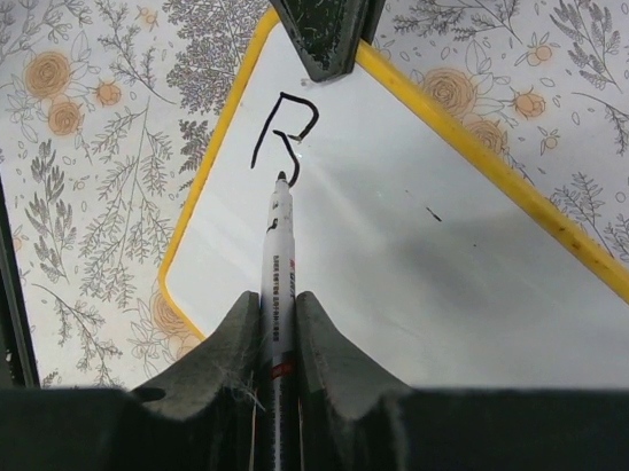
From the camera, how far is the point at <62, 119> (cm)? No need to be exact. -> It's roughly 37 centimetres from the lens.
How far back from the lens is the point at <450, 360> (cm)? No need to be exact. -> Looks like 21 centimetres.
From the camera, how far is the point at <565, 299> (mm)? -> Maybe 164 millimetres.
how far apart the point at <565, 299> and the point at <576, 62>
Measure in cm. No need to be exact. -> ~25 centimetres
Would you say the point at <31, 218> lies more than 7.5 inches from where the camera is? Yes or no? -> yes
